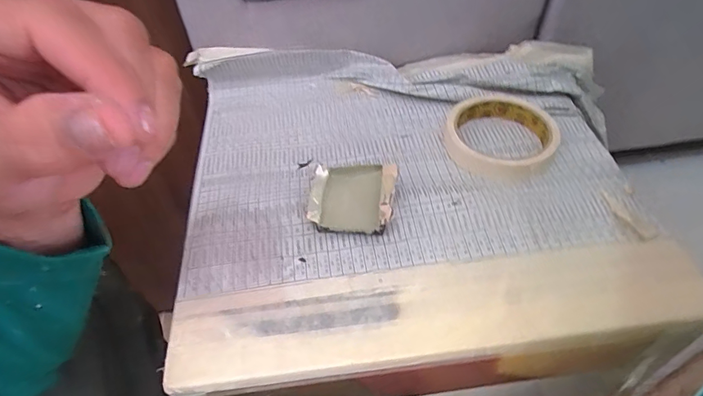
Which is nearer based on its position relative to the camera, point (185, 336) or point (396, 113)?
point (185, 336)

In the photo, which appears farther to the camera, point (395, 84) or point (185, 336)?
point (395, 84)

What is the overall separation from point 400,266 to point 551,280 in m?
0.100

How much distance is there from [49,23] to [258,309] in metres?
0.197

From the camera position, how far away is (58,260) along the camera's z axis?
22.4cm

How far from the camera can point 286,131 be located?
39.8cm

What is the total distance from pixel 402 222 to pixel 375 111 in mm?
139

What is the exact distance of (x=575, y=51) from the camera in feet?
1.438

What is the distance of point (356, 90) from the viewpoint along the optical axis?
0.436 metres

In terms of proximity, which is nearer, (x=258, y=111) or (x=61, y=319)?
(x=61, y=319)

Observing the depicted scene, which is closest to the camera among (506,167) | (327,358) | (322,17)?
(327,358)

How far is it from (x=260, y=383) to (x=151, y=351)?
0.247 m

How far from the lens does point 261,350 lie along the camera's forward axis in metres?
0.260

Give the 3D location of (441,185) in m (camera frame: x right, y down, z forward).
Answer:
(0.071, -0.009, 0.338)

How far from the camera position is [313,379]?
0.263 metres

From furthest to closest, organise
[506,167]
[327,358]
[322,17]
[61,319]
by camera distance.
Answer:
1. [322,17]
2. [506,167]
3. [61,319]
4. [327,358]

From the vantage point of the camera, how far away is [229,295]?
0.941 ft

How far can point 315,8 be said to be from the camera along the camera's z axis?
0.398m

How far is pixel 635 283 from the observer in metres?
0.278

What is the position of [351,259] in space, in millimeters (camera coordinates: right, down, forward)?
(0, 43, 302)

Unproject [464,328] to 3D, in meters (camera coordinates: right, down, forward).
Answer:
(0.069, 0.080, 0.265)

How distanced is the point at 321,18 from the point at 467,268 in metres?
0.267

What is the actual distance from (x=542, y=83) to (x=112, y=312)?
0.460 metres
